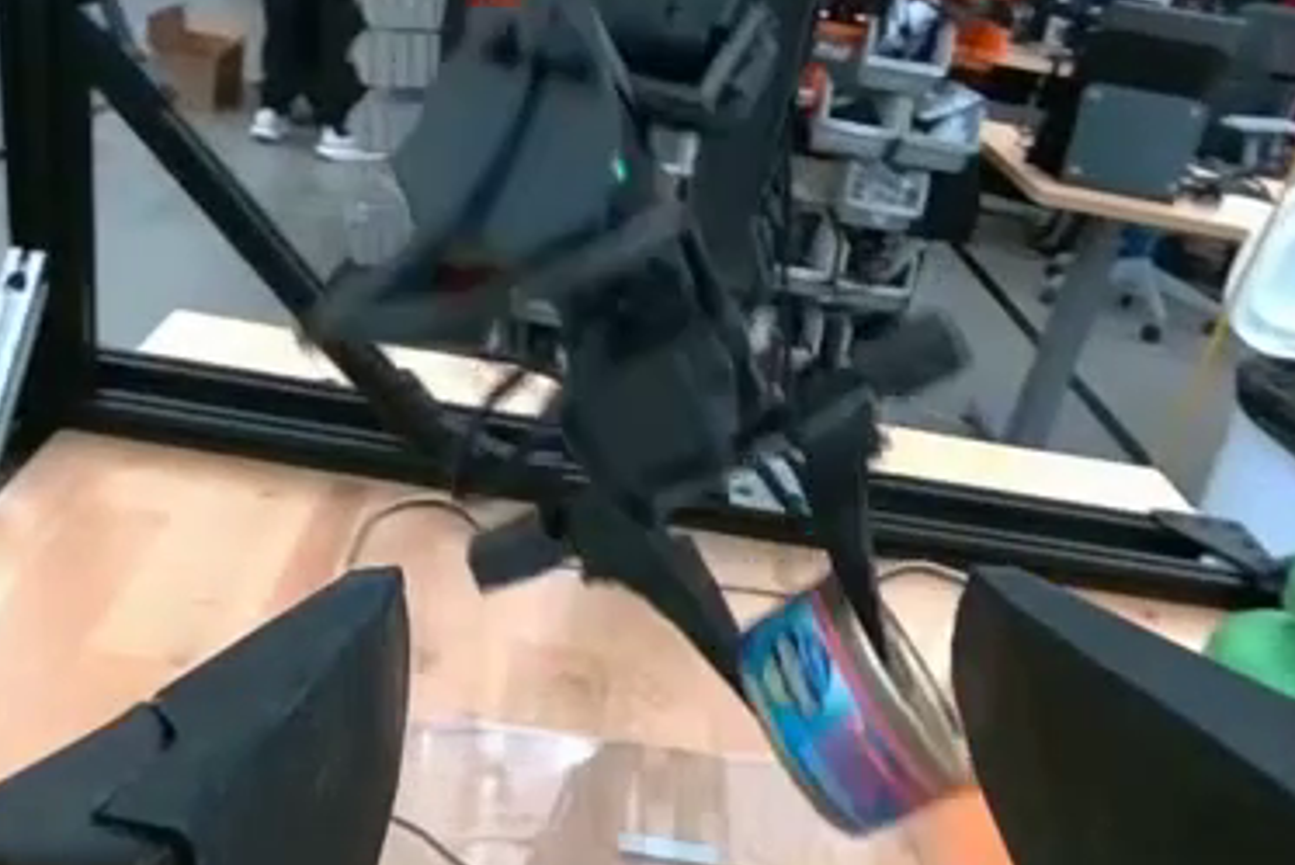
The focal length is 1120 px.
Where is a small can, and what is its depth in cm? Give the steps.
Location: (859, 717)
Edge pixels: (784, 606), (919, 809)
Size in pixels = √((919 - 784)² + (809 - 606)²) = 244 px
Real size ≈ 7.8 cm
Distance from the camera = focal length × real size / size in pixels = 1120 × 7.8 / 244 = 35.8 cm
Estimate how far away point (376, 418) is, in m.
0.674
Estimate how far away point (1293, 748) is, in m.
0.067
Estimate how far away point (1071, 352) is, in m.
2.567
